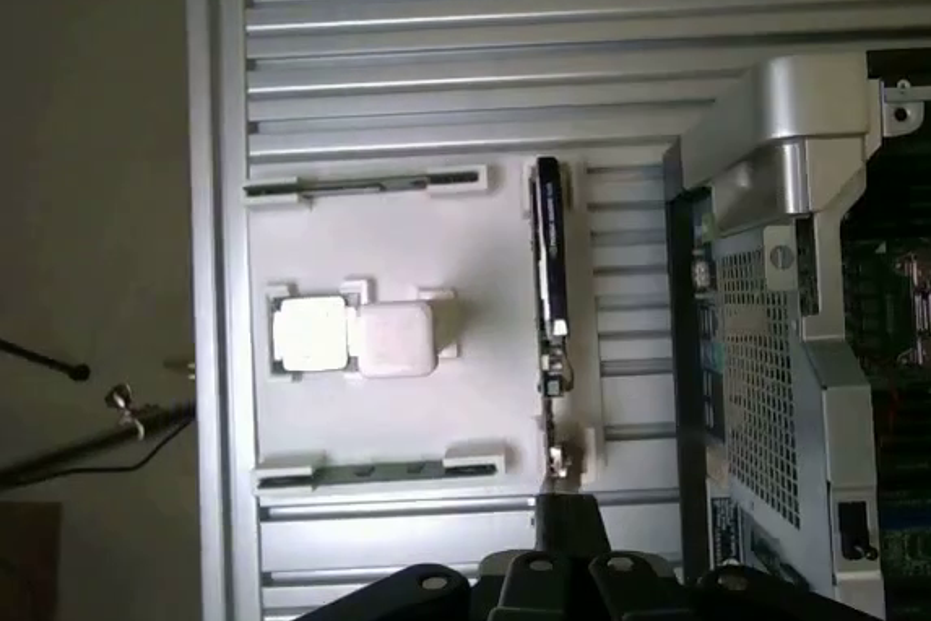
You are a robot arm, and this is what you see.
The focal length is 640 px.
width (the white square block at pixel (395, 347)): 28 mm
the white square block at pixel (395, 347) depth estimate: 242 mm
